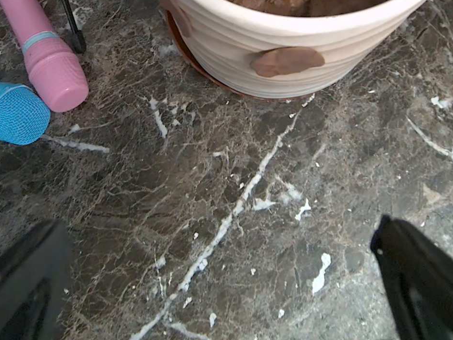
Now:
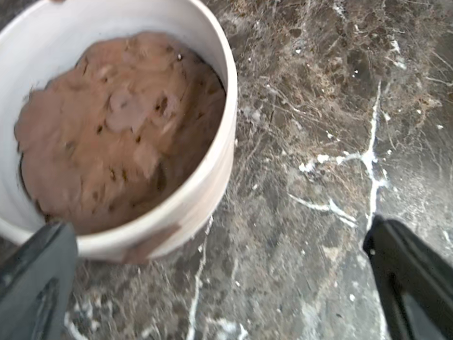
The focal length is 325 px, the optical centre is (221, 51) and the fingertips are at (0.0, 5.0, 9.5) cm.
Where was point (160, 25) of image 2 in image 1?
out of view
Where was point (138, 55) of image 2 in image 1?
out of view
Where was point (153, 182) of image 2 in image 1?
[297, 12]
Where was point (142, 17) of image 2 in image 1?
out of view
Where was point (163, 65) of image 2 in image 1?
out of view
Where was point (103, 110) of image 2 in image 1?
out of view
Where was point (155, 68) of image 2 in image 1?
out of view
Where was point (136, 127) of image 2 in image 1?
out of view
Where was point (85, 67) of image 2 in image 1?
out of view
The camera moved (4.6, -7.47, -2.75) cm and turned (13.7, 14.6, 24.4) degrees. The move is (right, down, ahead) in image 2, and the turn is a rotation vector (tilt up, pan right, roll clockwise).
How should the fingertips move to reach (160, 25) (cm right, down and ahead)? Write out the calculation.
Match in image 1: out of view, so can't triangulate
Depth: about 32.1 cm
Right of the camera: about -6.0 cm
Down from the camera: about -2.3 cm
Offset = (right, down, depth) - fingertips = (-6.0, -2.3, 32.1) - (0.0, 5.0, 9.5) = (-6.0, -7.3, 22.6) cm
Would closing now pinch that exact spot? no
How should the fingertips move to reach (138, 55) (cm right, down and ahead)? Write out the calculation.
Match in image 1: out of view, so can't triangulate
Depth: about 32.2 cm
Right of the camera = (x - centre x) * depth / focal length = (138 - 221) * 32.2 / 325 = -8.2 cm
Down from the camera = (y - centre y) * depth / focal length = (55 - 51) * 32.2 / 325 = 0.4 cm
Offset = (right, down, depth) - fingertips = (-8.2, 0.4, 32.2) - (0.0, 5.0, 9.5) = (-8.2, -4.6, 22.7) cm
Would closing now pinch that exact spot? no
